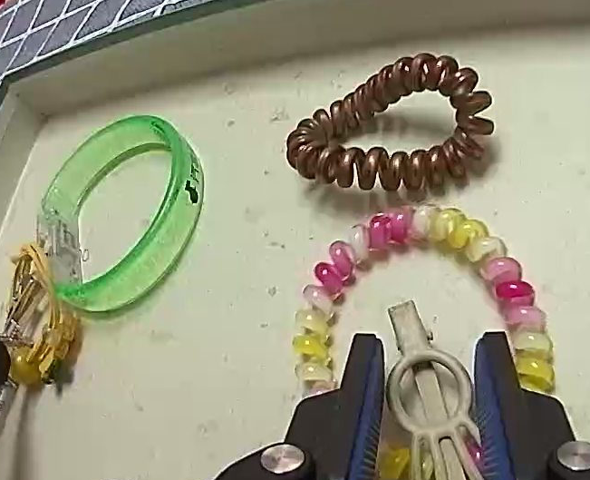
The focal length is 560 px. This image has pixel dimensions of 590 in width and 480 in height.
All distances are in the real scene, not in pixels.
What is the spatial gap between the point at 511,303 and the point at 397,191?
0.157 feet

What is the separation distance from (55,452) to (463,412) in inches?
5.54

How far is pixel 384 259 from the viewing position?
15.0 centimetres

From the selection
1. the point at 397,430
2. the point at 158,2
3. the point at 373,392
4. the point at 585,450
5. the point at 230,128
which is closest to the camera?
the point at 585,450

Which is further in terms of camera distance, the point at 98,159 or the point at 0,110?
the point at 0,110

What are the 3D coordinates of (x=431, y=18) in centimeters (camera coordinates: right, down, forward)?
(4.3, -7.3, 17.0)

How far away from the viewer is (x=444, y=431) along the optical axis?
0.118 meters

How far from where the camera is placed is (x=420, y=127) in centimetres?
16.5

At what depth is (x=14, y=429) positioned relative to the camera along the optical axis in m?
0.189

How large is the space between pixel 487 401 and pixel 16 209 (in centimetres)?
23.9

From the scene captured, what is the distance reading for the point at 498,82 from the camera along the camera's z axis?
0.528 feet

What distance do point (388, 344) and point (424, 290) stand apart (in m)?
0.017

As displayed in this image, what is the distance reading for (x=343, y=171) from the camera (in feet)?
0.510

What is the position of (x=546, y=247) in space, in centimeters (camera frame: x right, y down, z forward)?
(6.4, 0.2, 13.2)

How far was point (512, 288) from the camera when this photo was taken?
12.7cm

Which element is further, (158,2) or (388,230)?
(158,2)

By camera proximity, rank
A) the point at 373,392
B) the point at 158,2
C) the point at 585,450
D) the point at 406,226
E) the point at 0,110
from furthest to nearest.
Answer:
1. the point at 158,2
2. the point at 0,110
3. the point at 406,226
4. the point at 373,392
5. the point at 585,450

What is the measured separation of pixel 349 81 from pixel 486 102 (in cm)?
5.9

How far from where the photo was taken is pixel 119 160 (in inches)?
8.71

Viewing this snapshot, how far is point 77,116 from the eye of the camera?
0.850 feet

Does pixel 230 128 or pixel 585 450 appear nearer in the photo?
pixel 585 450

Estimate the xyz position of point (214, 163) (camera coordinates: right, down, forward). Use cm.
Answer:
(-2.9, -2.6, 19.6)

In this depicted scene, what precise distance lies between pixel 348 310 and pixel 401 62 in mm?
72
